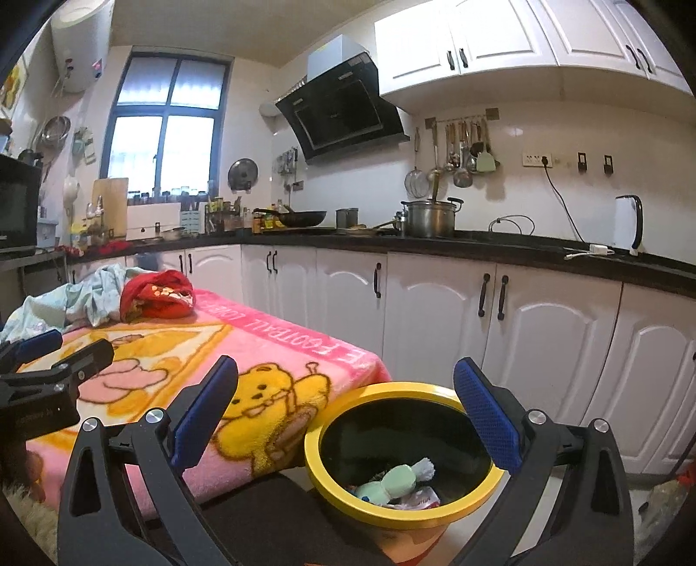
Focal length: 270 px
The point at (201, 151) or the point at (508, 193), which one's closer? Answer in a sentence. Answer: Depth-wise, of the point at (508, 193) and the point at (201, 151), the nearer is the point at (508, 193).
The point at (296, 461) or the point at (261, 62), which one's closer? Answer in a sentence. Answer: Depth-wise, of the point at (261, 62) and the point at (296, 461), the nearer is the point at (296, 461).
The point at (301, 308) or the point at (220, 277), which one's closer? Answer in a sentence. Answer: Depth-wise, of the point at (220, 277) and the point at (301, 308), the nearer is the point at (301, 308).
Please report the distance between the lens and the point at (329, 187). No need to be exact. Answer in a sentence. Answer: In this image, the depth of the point at (329, 187) is roughly 1.9 metres.
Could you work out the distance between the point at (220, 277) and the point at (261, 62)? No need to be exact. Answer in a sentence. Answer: The distance separating the point at (220, 277) and the point at (261, 62) is roughly 2.4 metres.
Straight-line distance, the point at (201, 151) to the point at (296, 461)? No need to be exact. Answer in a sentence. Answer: Between the point at (201, 151) and the point at (296, 461), the distance is 2.6 metres.
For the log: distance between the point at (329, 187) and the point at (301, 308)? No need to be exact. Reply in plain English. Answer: Straight-line distance, the point at (329, 187) to the point at (301, 308): 1.0 metres.
